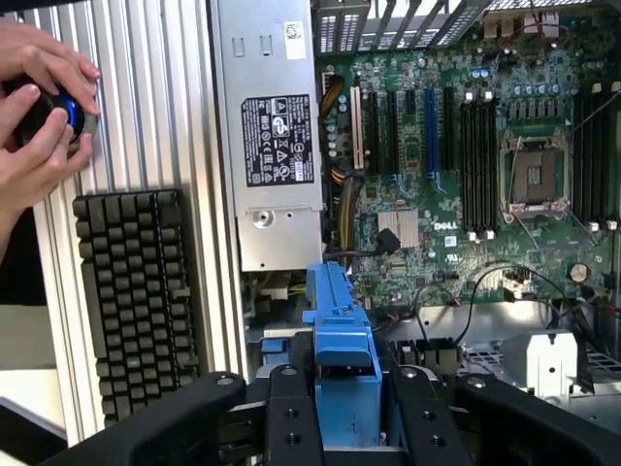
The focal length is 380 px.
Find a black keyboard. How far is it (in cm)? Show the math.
Location: (134, 266)
Edges: (88, 311), (190, 298)
Apparent span = sqrt((190 - 88)**2 + (311 - 298)**2) = 103 px
Physical span ~ 12.1 cm
Distance from the camera = focal length * physical span / apparent span = 380 * 12.1 / 103 = 44.6 cm
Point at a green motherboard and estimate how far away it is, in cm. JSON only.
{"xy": [534, 80], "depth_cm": 41.5}
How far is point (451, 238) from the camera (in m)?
0.438
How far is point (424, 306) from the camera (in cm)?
44.9
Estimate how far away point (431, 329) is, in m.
0.463
